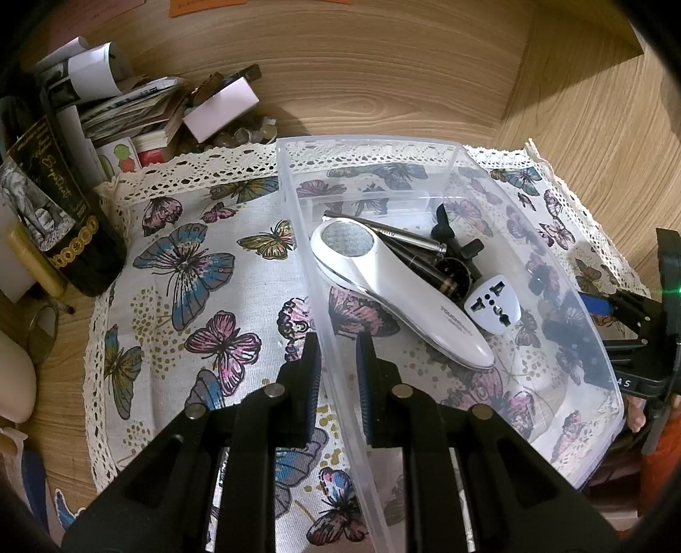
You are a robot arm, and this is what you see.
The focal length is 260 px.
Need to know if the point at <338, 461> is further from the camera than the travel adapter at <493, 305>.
no
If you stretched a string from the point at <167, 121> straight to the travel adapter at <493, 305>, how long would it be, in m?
About 0.30m.
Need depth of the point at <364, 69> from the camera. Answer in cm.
Roughly 26cm from the viewpoint.
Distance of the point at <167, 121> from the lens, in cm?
16cm, roughly.
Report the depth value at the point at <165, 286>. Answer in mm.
About 166mm from the camera.
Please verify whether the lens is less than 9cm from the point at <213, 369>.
no
